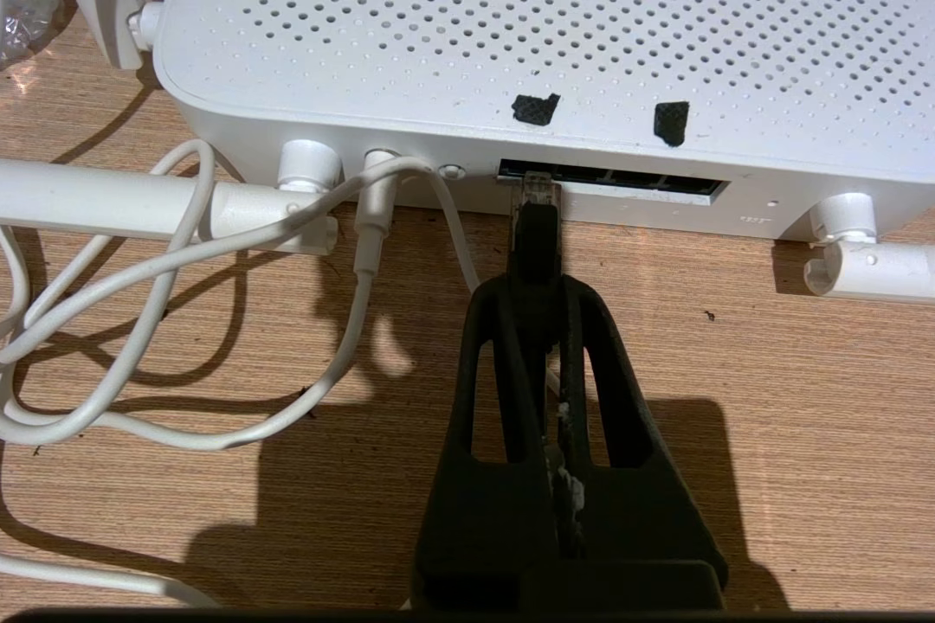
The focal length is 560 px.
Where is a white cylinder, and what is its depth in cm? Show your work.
Location: (913, 273)
Edge pixels: (920, 302), (924, 246)
Size in pixels = sqrt((924 - 920)^2 + (302 - 246)^2) = 56 px
Actual size ≈ 1.3 cm
Depth = focal length * actual size / size in pixels = 560 * 1.3 / 56 = 13.0 cm
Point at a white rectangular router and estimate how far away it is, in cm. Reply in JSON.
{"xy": [833, 87], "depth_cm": 13.1}
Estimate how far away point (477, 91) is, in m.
0.124
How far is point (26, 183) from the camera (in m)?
0.120
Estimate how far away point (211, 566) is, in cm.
12.1
